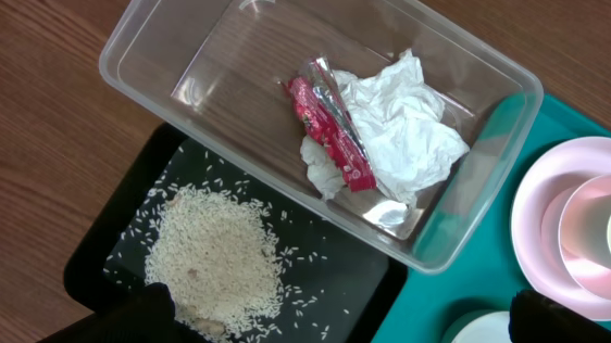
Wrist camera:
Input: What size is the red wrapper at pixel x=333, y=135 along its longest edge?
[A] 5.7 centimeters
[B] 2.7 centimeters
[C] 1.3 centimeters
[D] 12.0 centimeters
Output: [D]
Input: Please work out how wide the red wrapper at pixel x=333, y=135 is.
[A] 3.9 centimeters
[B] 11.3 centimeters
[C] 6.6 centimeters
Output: [A]
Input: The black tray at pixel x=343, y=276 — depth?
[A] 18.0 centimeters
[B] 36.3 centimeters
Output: [B]
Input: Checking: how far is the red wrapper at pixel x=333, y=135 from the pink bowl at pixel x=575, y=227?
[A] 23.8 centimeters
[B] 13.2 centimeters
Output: [A]
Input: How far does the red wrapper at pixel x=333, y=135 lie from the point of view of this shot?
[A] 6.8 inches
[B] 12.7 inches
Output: [B]
